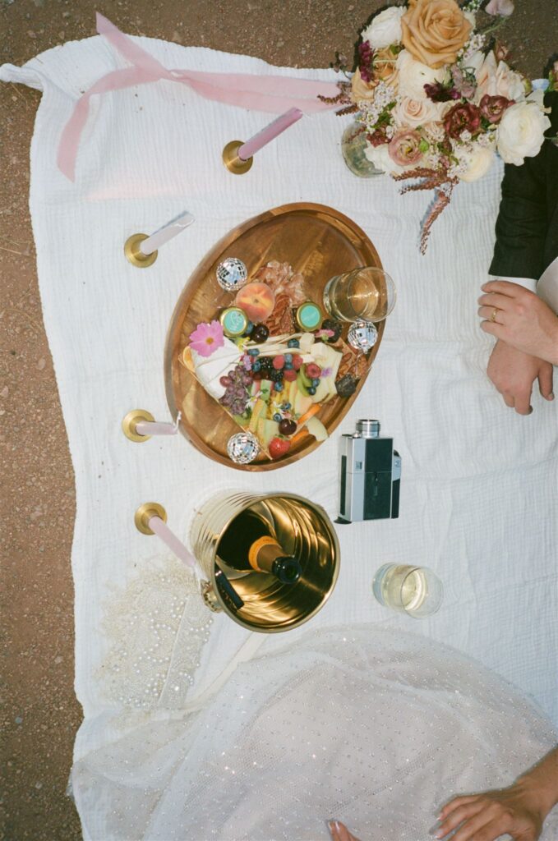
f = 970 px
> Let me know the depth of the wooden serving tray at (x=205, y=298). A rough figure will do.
Around 5 feet
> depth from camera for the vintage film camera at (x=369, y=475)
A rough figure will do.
Around 5 feet
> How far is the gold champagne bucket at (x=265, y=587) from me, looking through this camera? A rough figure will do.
Around 5 feet
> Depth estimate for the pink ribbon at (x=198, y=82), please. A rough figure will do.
Around 5 feet
